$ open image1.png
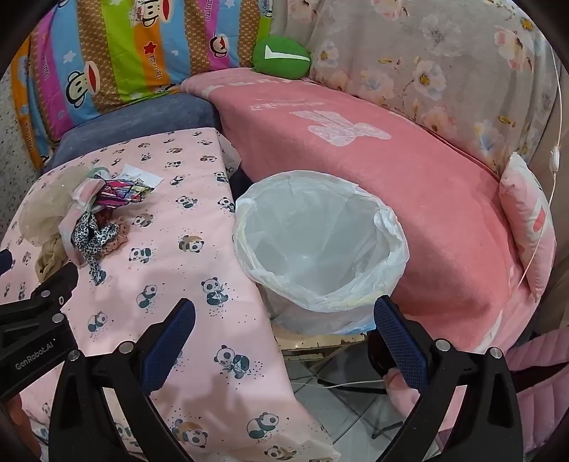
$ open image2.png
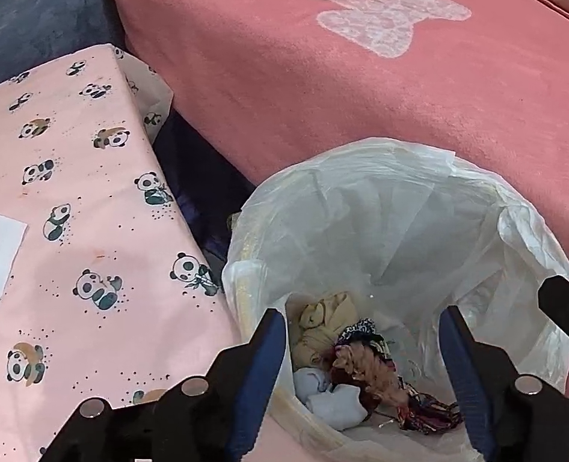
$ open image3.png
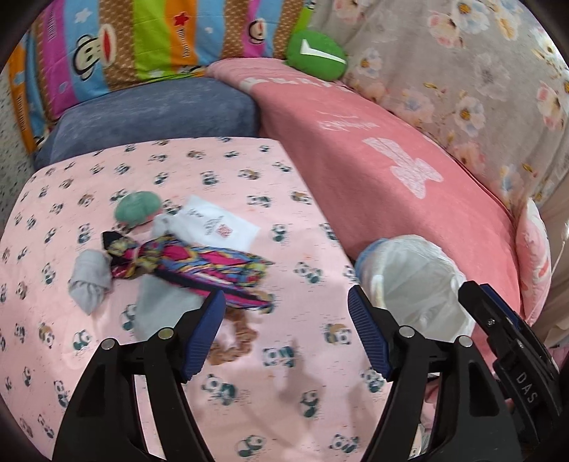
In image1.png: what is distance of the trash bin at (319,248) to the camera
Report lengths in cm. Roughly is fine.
Relative to the camera, the trash bin at (319,248) sits at a depth of 50 cm.
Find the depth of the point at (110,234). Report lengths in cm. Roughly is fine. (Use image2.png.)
In camera coordinates, the point at (110,234) has a depth of 25 cm.
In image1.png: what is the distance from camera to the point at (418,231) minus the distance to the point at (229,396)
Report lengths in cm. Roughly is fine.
Subtracting the depth of the point at (229,396) from that of the point at (418,231) gives 16 cm.
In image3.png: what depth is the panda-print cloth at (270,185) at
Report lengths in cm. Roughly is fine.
Relative to the camera, the panda-print cloth at (270,185) sits at a depth of 38 cm.
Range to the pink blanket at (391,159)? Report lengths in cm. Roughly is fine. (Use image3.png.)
The distance between the lens and the pink blanket at (391,159) is 48 cm.
